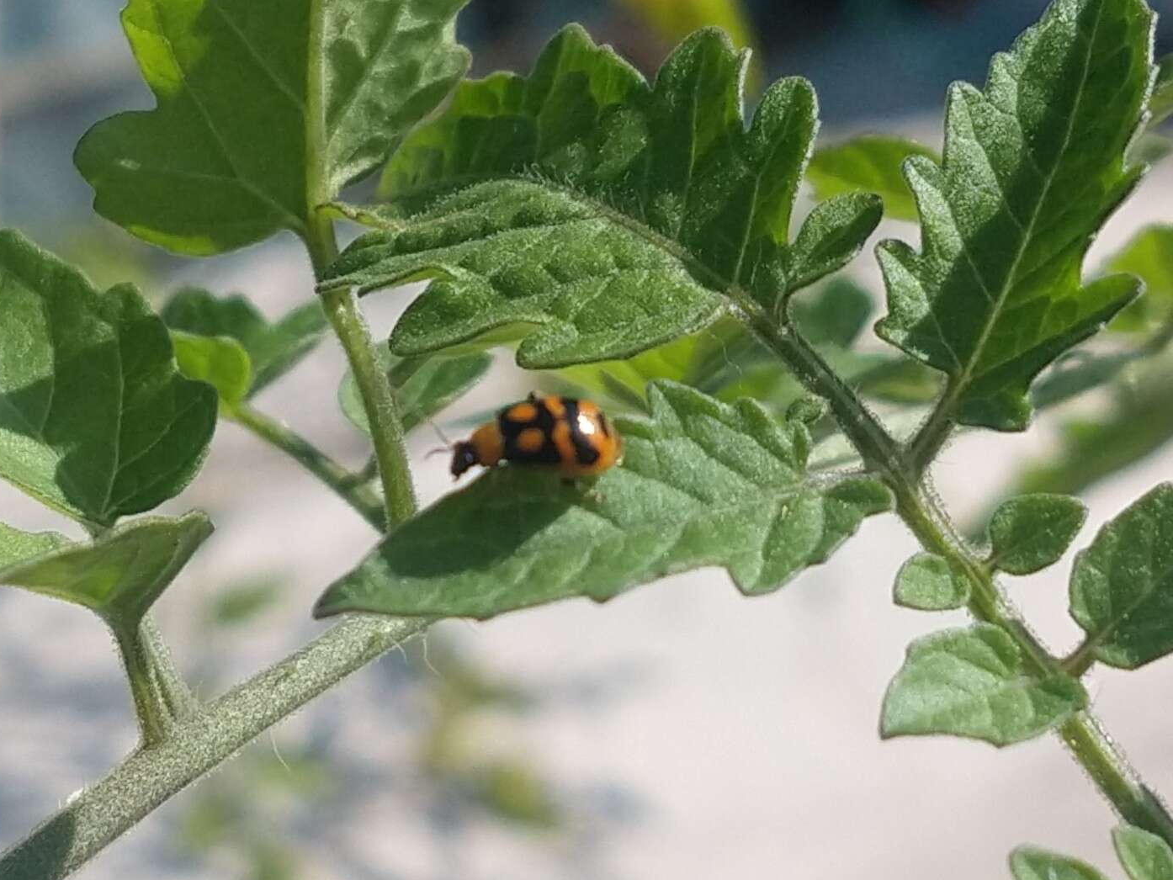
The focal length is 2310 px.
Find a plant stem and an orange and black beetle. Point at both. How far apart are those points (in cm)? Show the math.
Plant stem: at (365, 374), depth ≈ 8.9 cm
Orange and black beetle: at (543, 438), depth ≈ 8.1 cm
Gap across the image ≈ 0.7 cm
Depth gap = 8.9 - 8.1 = 0.8 cm
Straight-line distance = √(gap across the image² + depth gap²) = √(0.7² + 0.8²) = 1.1 cm
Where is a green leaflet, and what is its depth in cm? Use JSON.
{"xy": [618, 518], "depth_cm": 7.5}
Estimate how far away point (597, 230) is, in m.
0.083
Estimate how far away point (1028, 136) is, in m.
0.081
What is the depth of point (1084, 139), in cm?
8.1
